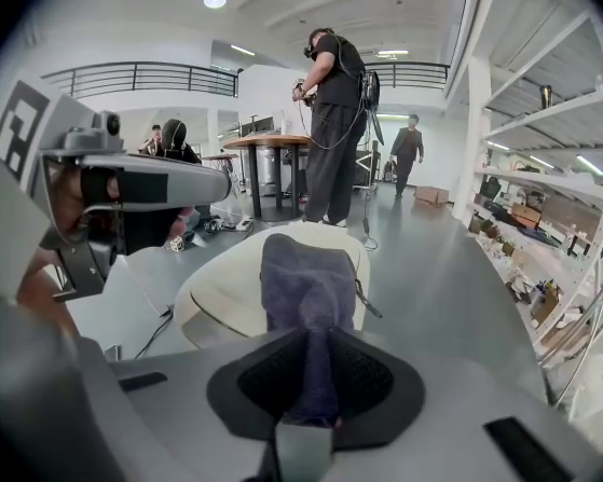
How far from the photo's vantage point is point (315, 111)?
88.2cm

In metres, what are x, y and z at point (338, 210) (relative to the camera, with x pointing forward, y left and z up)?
(1.282, -0.295, 0.247)

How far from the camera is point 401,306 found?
0.603 m

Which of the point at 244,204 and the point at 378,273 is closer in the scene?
the point at 378,273

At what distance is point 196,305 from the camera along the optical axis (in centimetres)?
15.5

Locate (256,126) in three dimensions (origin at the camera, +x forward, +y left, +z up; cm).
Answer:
(363.9, 119.1, 290.5)

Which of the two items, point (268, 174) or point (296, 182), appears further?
point (268, 174)

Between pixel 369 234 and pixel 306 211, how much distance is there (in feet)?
1.815

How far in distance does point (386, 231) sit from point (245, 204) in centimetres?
188.4

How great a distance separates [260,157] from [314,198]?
180.5 centimetres

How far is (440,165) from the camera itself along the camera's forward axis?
147.04 inches

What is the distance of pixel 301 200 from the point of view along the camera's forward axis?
2.218 m

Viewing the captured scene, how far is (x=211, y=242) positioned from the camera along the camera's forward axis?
3.923ft

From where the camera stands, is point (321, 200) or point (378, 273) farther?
point (321, 200)

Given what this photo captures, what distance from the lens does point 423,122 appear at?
3.520 metres

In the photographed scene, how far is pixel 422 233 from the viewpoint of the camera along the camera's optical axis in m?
1.293

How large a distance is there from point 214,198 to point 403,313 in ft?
2.464
